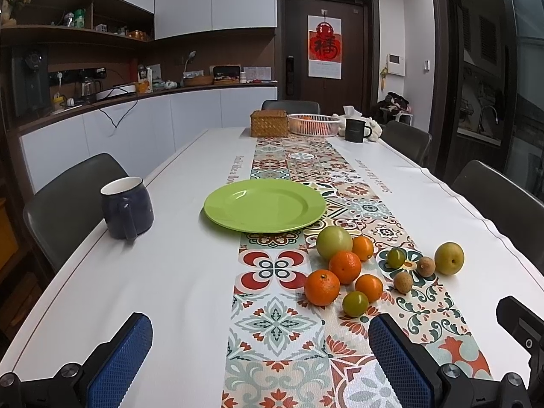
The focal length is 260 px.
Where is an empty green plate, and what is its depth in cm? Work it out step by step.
Location: (264, 205)
Edges: (204, 204), (325, 207)
Size in pixels = sqrt((325 - 204)**2 + (207 - 204)**2) = 121 px
Physical size ~ 21.4 cm
Depth = focal length * physical size / size in pixels = 260 * 21.4 / 121 = 46.0 cm
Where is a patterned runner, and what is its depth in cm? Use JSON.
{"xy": [275, 377], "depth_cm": 21.4}
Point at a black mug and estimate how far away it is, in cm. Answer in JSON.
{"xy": [357, 130], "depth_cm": 98.5}
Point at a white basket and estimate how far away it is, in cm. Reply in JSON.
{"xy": [315, 124], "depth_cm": 104.2}
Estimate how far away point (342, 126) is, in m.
1.09
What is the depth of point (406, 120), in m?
1.89
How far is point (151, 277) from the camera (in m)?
0.33
